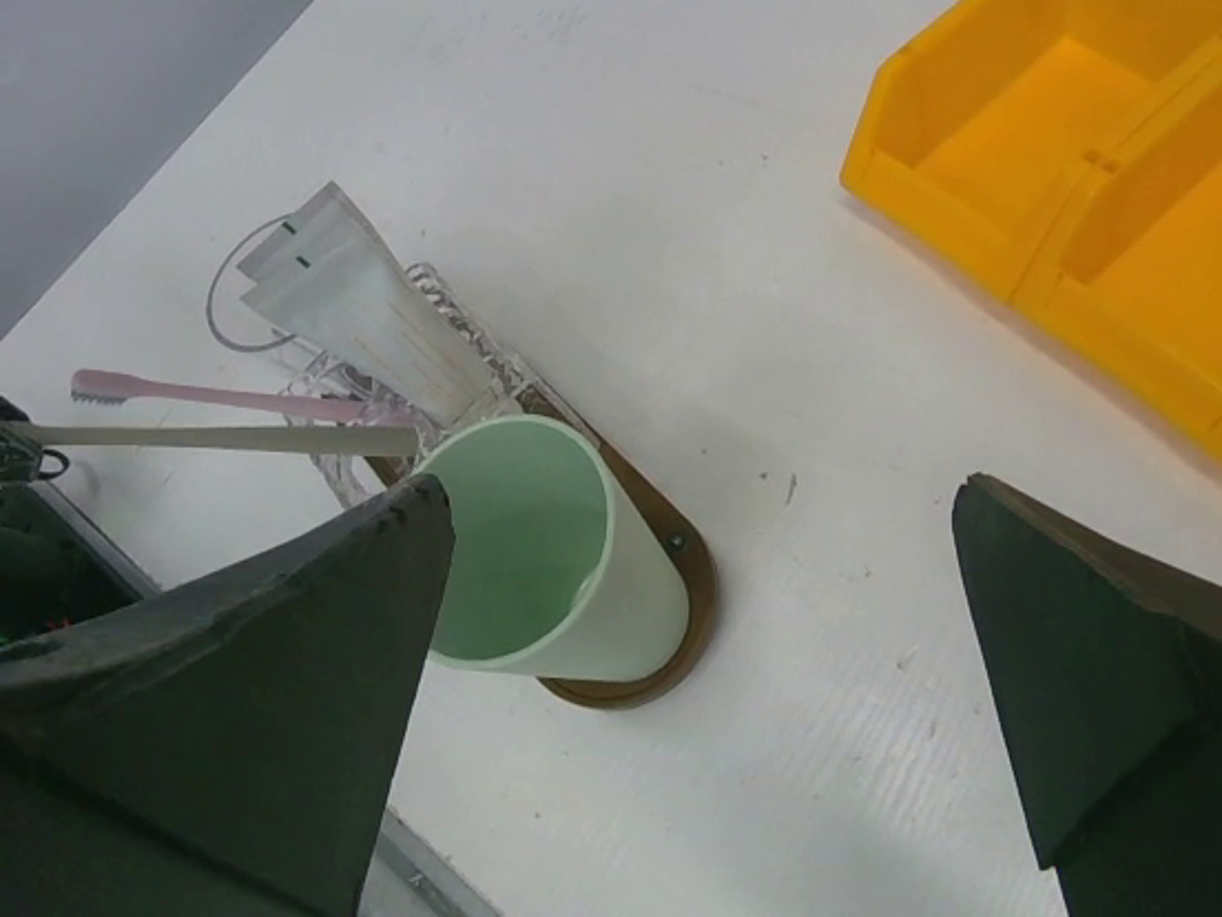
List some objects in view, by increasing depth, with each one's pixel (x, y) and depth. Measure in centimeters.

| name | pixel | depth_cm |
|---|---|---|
| light green cup | [554, 572] | 38.7 |
| brown wooden tray | [685, 545] | 40.4 |

